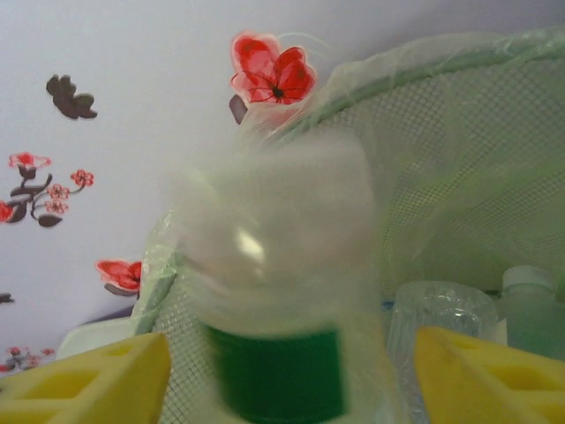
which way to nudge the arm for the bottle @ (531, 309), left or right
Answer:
right
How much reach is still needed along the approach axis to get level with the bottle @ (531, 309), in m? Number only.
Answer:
0.115
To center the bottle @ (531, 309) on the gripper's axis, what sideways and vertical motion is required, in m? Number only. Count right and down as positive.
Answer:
[0.167, 0.086]
